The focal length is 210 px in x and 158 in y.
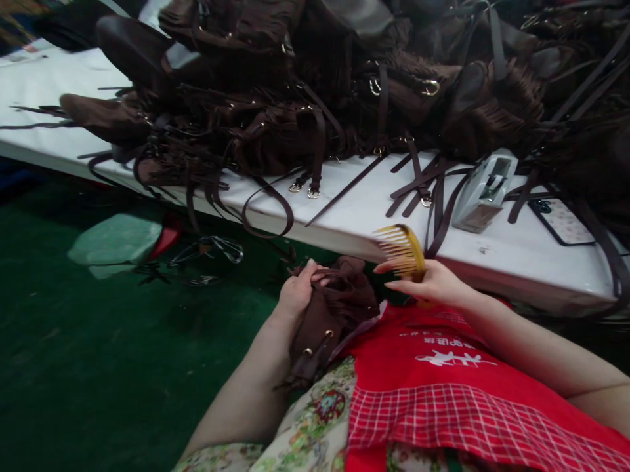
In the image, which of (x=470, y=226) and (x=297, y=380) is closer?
(x=297, y=380)

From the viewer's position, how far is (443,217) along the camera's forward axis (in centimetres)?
41.6

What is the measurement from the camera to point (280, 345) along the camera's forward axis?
318mm

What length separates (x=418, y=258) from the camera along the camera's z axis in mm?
257

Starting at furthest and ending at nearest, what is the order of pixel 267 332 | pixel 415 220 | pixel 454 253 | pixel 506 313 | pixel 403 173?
pixel 403 173 > pixel 415 220 > pixel 454 253 > pixel 267 332 > pixel 506 313

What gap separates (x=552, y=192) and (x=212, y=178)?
0.85 meters

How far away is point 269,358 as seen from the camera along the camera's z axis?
0.32 meters

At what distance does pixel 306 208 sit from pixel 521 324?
0.47 m

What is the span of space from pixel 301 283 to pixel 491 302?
27.3 centimetres

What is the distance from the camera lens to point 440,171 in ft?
1.59

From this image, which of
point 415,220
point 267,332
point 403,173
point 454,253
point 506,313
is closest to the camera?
point 506,313

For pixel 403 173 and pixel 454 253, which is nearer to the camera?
pixel 454 253

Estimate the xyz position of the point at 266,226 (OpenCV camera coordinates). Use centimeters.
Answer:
(-14.0, -3.9, 67.8)

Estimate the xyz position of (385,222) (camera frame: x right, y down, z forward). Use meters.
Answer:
(0.156, -0.041, 0.441)

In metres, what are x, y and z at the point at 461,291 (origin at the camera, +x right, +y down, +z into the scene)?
(0.191, 0.098, 0.236)

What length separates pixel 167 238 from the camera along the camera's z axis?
917mm

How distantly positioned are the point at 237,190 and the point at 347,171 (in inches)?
11.29

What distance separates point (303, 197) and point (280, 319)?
0.35m

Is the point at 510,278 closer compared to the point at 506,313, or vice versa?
the point at 506,313

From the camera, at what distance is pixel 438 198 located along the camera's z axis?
448 mm

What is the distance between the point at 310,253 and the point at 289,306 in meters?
0.92

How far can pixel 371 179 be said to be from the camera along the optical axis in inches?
20.32

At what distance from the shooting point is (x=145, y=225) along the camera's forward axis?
96.1 centimetres
